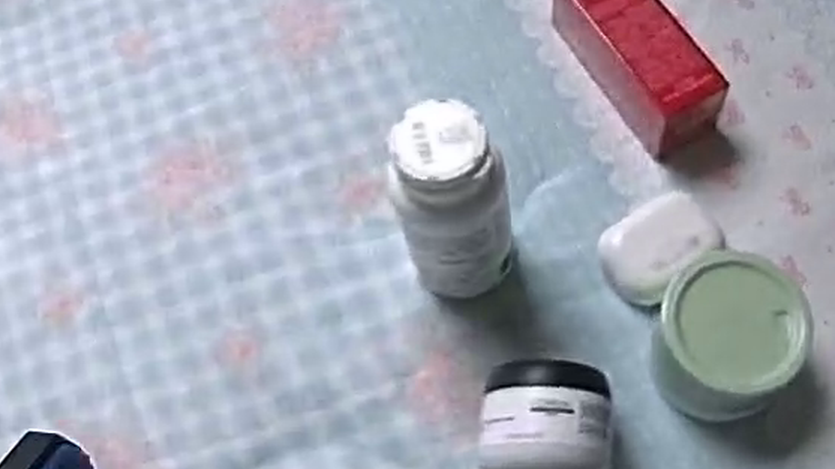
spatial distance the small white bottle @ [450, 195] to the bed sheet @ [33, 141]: 26.3cm.
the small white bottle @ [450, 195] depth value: 36.1cm.
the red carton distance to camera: 46.7cm.
